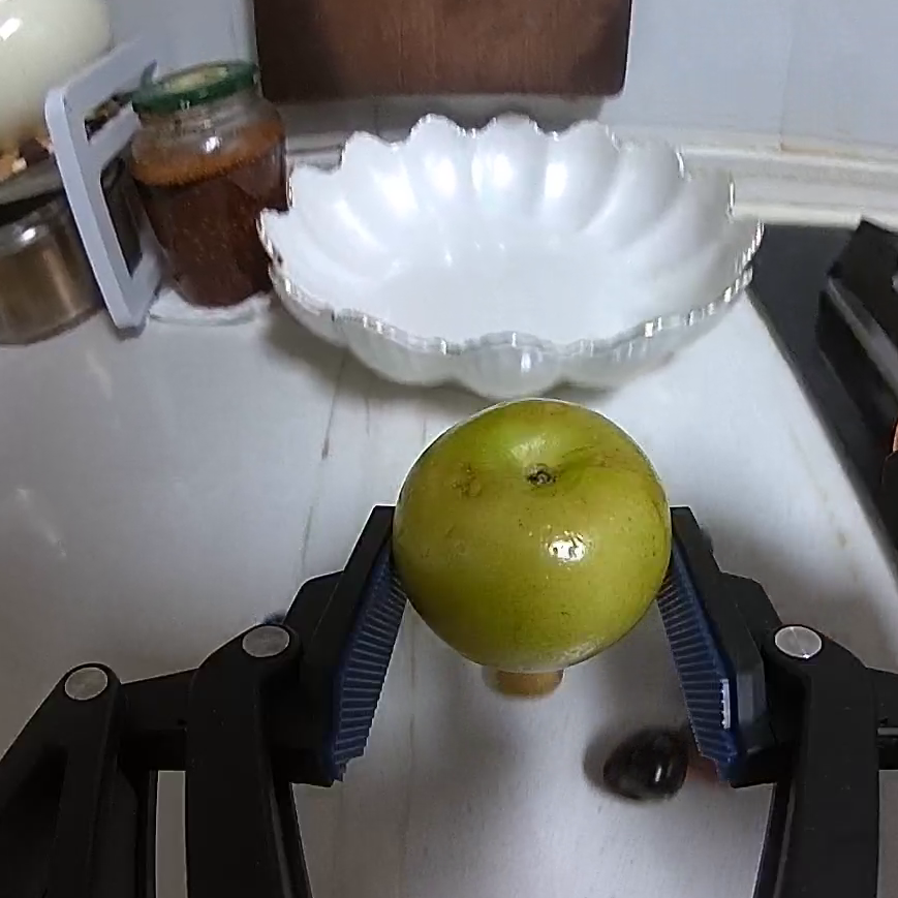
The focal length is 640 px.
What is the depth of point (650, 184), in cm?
42.8
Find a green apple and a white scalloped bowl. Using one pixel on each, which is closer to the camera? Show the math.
Green apple: at (534, 517), depth ≈ 8.9 cm
White scalloped bowl: at (505, 260), depth ≈ 41.3 cm
Comparison: 8.9 < 41.3
Answer: green apple
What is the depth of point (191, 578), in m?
0.232
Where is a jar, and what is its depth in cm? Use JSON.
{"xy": [207, 153], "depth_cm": 31.3}
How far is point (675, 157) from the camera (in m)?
0.414
